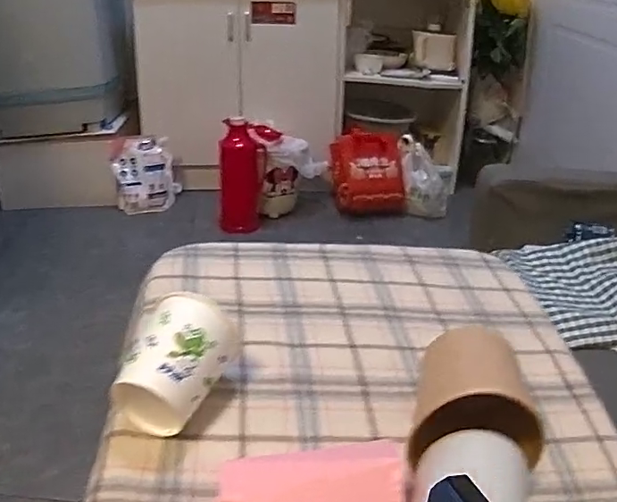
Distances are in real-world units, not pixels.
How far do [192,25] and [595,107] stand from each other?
135.4 centimetres

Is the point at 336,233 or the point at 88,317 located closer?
the point at 88,317

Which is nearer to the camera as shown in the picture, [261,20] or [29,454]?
[29,454]

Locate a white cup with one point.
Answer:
(486,472)

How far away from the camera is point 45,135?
1745mm

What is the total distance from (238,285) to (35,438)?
2.289 ft

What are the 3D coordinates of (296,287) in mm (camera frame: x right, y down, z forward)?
(-11, 35, 527)

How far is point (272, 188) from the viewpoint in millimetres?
1771

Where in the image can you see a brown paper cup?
[474,395]

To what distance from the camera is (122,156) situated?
176.2cm

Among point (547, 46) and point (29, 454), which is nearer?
point (29, 454)

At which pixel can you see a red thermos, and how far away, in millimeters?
[237,176], 1649 millimeters

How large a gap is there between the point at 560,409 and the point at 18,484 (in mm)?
889

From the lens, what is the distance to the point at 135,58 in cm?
193.3

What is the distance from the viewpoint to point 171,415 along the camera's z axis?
1.087 ft

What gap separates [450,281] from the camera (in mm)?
557

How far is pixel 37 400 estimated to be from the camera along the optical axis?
1.02 m

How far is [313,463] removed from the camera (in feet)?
0.89

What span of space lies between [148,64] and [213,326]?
1627 millimetres

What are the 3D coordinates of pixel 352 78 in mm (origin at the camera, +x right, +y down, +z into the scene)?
(171, -613, 1892)
